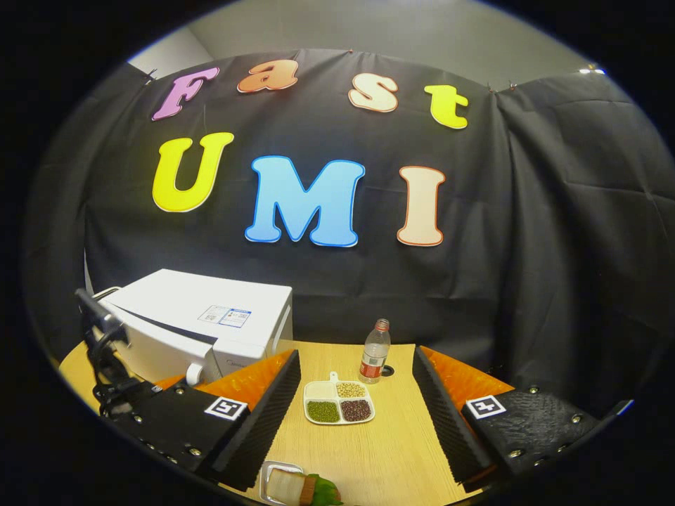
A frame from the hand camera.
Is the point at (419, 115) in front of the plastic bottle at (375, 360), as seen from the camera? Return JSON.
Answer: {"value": false}
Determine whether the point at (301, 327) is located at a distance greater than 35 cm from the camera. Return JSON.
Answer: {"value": true}
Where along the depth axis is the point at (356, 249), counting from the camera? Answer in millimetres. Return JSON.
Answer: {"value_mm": 699}
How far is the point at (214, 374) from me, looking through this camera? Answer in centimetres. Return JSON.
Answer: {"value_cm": 25.5}
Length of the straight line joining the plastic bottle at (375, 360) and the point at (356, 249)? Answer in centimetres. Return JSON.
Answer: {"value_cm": 37.7}
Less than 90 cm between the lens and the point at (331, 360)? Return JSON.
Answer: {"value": true}
